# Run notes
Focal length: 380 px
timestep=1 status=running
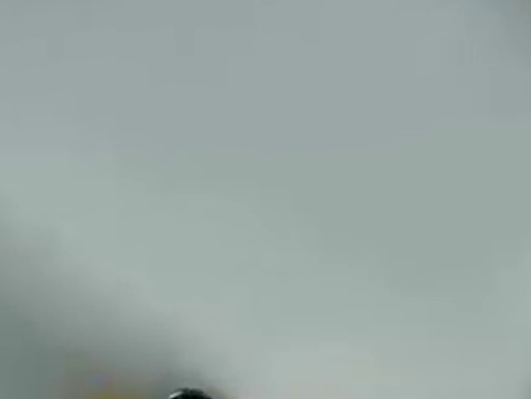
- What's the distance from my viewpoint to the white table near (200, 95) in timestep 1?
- 16.3 cm.
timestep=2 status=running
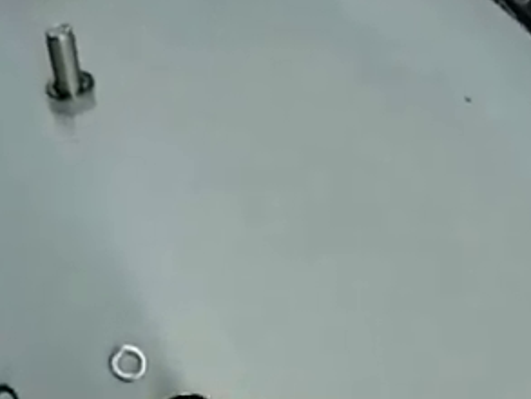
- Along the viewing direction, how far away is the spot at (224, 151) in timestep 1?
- 15.5 cm.
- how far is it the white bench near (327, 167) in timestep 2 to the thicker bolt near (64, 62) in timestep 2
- 19.8 cm.
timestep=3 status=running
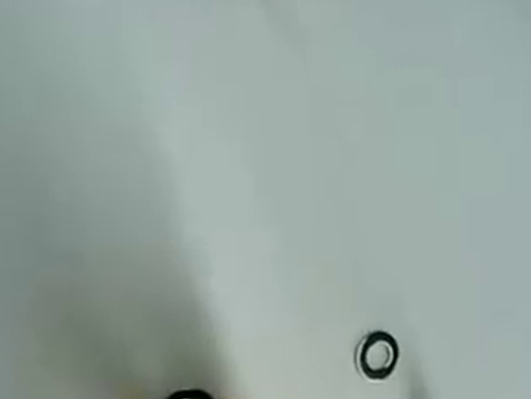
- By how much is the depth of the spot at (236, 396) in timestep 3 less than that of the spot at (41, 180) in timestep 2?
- 9.7 cm.
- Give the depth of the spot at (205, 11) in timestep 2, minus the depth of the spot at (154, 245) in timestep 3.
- 23.9 cm.
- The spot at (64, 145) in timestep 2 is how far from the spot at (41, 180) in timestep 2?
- 3.2 cm.
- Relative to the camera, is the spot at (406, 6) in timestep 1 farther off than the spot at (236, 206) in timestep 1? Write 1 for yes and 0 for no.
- 1
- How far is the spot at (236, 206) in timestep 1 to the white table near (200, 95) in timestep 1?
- 5.4 cm.
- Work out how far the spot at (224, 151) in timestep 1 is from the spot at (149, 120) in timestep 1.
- 3.4 cm.
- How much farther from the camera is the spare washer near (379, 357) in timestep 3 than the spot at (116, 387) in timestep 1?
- 2.6 cm.
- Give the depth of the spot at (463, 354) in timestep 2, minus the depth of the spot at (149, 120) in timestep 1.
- 7.1 cm.
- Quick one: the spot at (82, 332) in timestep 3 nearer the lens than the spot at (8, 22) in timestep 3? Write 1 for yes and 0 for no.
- 1
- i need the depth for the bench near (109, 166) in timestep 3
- 13.4 cm.
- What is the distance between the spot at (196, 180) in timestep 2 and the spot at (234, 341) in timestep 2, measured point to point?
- 10.6 cm.
